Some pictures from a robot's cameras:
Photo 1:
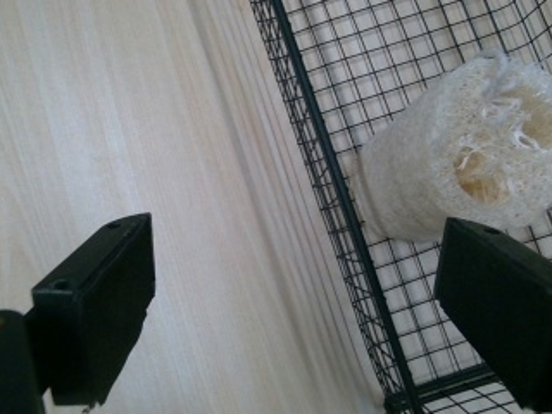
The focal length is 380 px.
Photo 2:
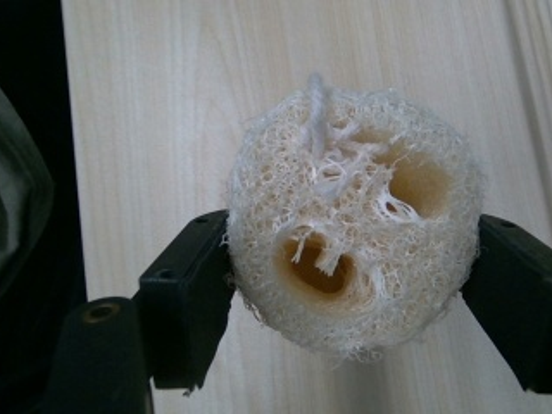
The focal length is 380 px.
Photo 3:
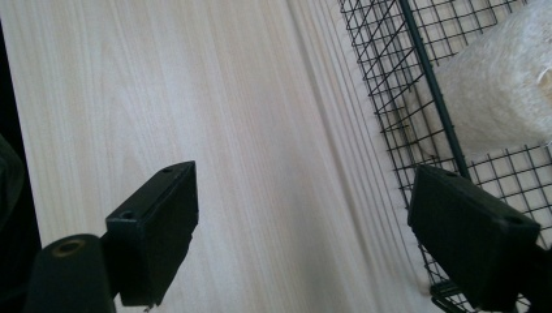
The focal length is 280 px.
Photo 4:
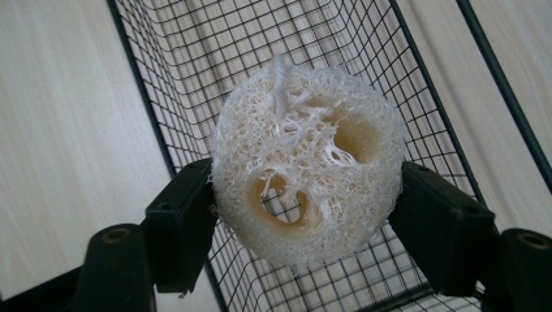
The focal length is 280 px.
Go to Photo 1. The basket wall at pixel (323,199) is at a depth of 21.4cm.
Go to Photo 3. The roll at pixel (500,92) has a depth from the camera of 12.0cm.
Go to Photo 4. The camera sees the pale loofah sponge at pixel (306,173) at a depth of 7.0cm.
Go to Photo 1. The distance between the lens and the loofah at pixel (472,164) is 13.7cm.
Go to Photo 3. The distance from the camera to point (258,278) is 18.7cm.
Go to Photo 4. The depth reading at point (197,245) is 7.5cm.
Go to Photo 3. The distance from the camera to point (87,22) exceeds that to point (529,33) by 9.7cm.
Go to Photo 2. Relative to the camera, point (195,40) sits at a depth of 18.3cm.
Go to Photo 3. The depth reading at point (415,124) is 19.1cm.
